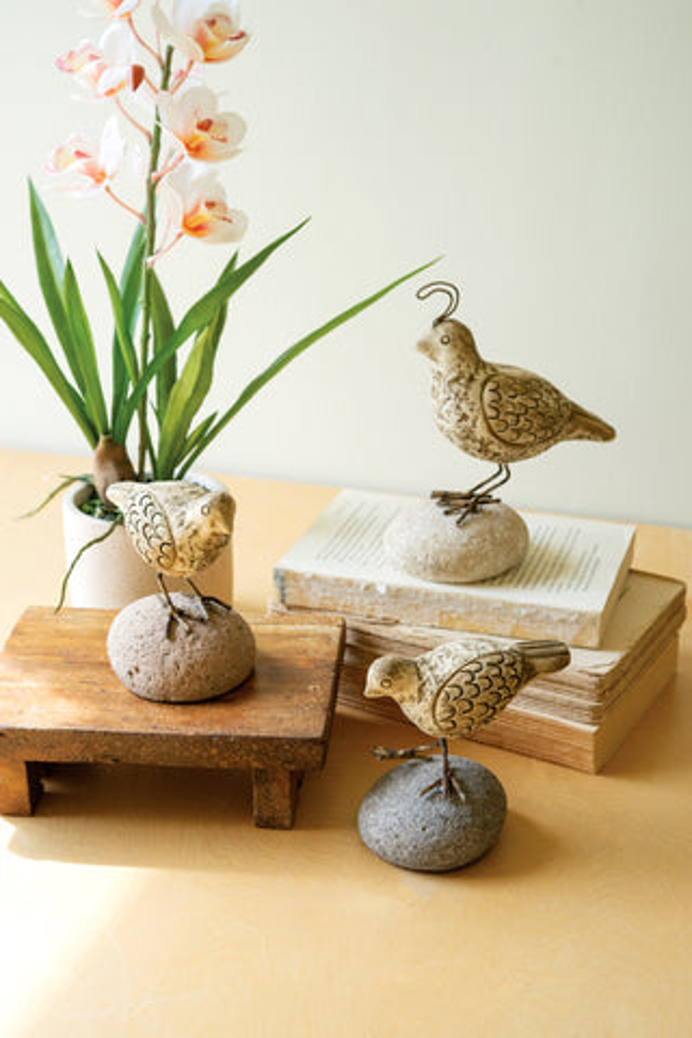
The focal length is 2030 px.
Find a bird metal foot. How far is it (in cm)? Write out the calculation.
Position in the image: (472, 496)
Edges: (442, 509), (509, 476)
Apparent size = √((509 - 442)² + (509 - 476)²) = 75 px
Physical size ≈ 4.5 cm
Distance = focal length × physical size / apparent size = 2030 × 4.5 / 75 = 121.8 cm
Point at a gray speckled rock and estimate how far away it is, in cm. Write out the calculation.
Position in the image: (180, 651)
Edges: (109, 645), (254, 658)
Apparent size = √((254 - 109)² + (658 - 645)²) = 146 px
Physical size ≈ 8.2 cm
Distance = focal length × physical size / apparent size = 2030 × 8.2 / 146 = 114.0 cm
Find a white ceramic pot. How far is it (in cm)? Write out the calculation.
Position in the image: (124, 563)
Edges: (65, 550), (232, 578)
Apparent size = √((232 - 65)² + (578 - 550)²) = 169 px
Physical size ≈ 10.6 cm
Distance = focal length × physical size / apparent size = 2030 × 10.6 / 169 = 127.3 cm
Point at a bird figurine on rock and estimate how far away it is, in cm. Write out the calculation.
Position in the image: (494, 407)
Edges: (418, 293), (533, 457)
Apparent size = √((533 - 418)² + (457 - 293)²) = 200 px
Physical size ≈ 11.7 cm
Distance = focal length × physical size / apparent size = 2030 × 11.7 / 200 = 118.8 cm
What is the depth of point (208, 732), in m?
1.115
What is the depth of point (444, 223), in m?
1.529
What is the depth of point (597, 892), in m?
1.095
